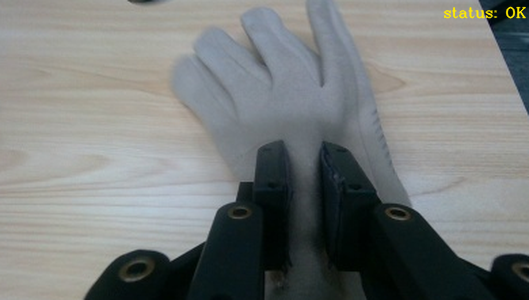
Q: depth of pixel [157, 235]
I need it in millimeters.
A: 137 mm
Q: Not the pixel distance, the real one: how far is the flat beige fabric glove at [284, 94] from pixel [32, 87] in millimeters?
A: 168 mm
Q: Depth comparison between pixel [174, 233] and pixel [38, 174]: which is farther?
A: Pixel [38, 174]
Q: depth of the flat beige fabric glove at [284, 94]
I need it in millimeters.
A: 155 mm
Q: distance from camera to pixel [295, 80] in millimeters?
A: 160 mm
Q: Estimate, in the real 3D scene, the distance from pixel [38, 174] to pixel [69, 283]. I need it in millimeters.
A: 65 mm
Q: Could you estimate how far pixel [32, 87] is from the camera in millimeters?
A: 196 mm
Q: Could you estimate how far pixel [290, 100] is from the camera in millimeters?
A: 150 mm
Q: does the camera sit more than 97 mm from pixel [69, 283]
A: Yes
